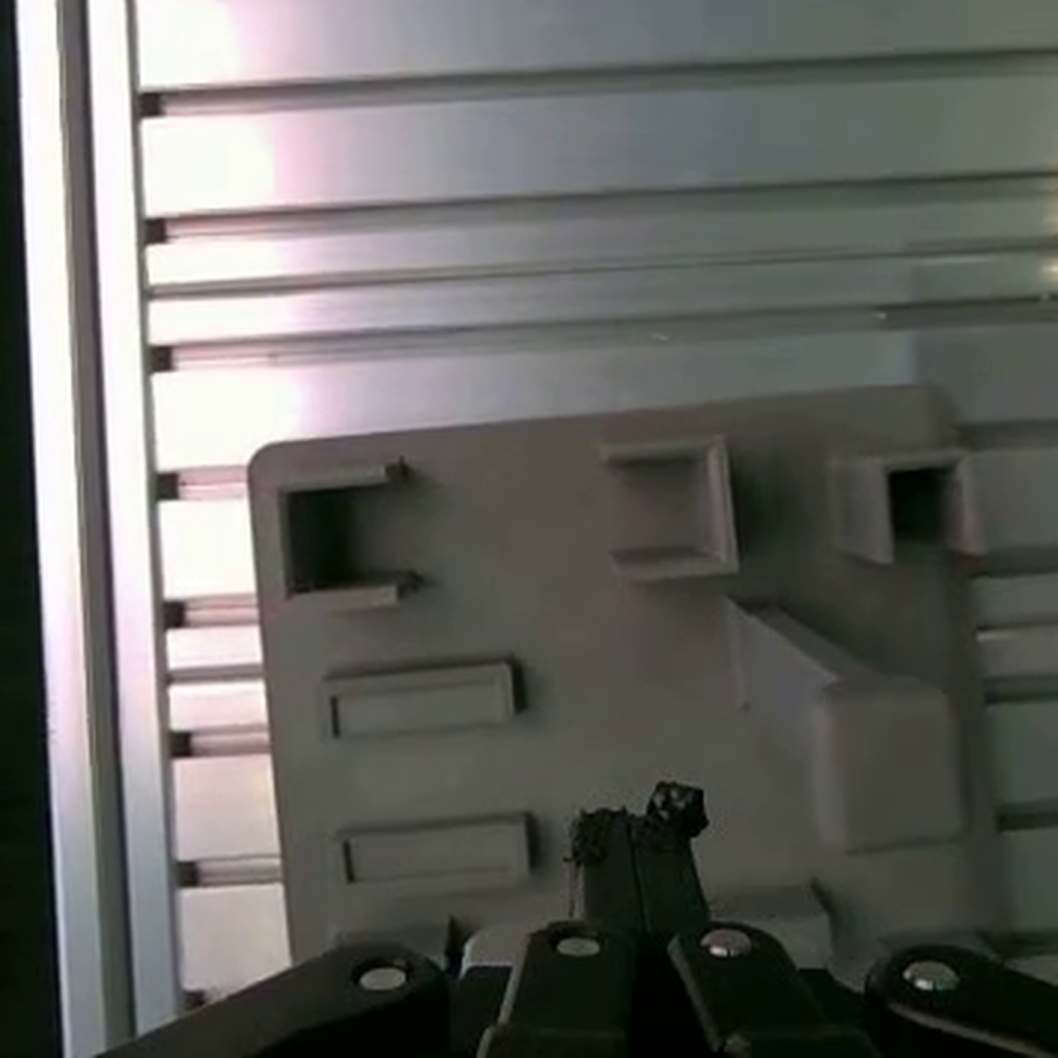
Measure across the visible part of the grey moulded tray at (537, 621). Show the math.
True size ≈ 21.6 cm
Edges: (273, 730), (977, 666)
Apparent size = √((977 - 273)² + (730 - 666)²) = 707 px
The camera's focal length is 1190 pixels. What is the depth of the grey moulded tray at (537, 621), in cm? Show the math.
Depth = focal length · true size / apparent size = 1190 · 21.6 / 707 = 36.4 cm
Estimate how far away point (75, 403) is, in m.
0.365
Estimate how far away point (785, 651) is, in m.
0.284
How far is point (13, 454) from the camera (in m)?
1.185
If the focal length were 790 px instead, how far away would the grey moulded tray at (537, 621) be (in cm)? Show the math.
Depth = focal length · true size / apparent size = 790 · 21.6 / 707 = 24.1 cm
